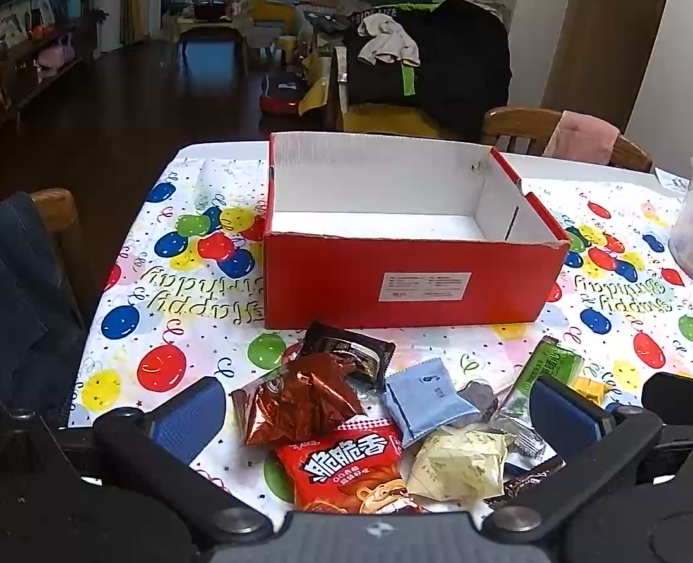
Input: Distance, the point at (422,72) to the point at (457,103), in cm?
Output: 23 centimetres.
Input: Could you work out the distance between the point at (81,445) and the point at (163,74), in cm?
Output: 386 centimetres.
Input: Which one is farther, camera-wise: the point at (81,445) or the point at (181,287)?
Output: The point at (181,287).
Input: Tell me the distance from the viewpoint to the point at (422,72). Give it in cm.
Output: 199 centimetres.
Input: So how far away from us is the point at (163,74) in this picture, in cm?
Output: 328 centimetres.
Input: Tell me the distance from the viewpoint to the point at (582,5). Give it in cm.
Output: 197 centimetres.
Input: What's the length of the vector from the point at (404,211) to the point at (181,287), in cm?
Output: 30 centimetres.
